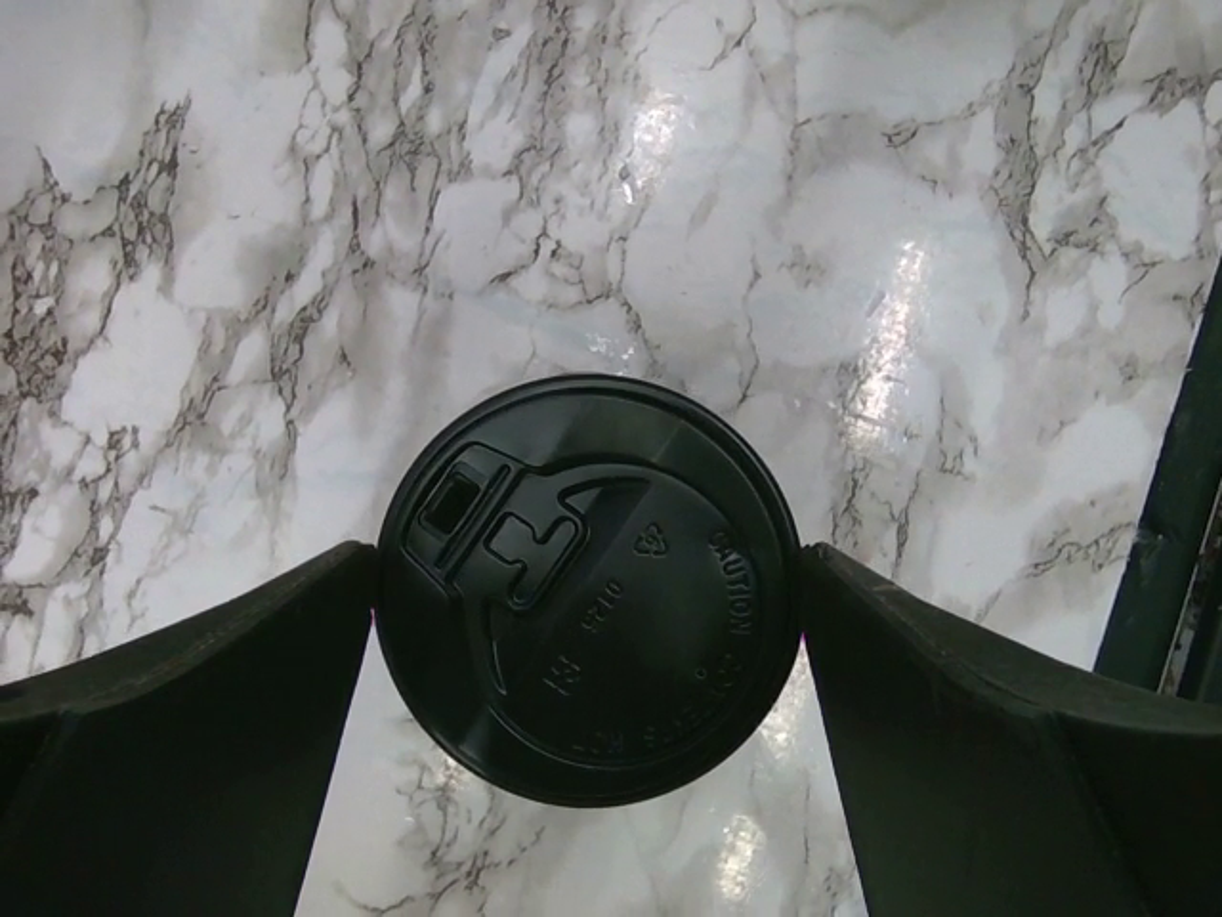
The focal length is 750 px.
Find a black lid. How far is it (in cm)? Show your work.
Position in the image: (587, 619)
Edge pixels: (587, 377), (587, 805)
Size in pixels = 805 − 377 = 428 px
True size ≈ 8.5 cm
Distance from the camera = focal length × true size / size in pixels = 750 × 8.5 / 428 = 14.9 cm
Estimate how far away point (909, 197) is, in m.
0.270
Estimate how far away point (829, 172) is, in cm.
27.1
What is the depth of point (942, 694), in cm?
8.6
